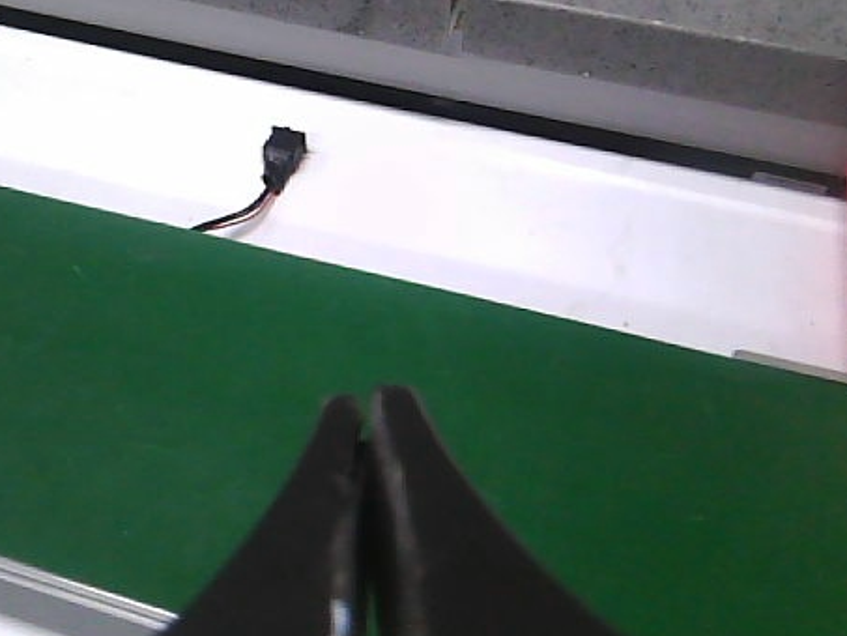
| the green conveyor belt near <73, 390> left/right from fingers (m; count left as positive) | +0.113 |
| forward reach from fingertips to the green conveyor belt near <73, 390> (m) | 0.205 |
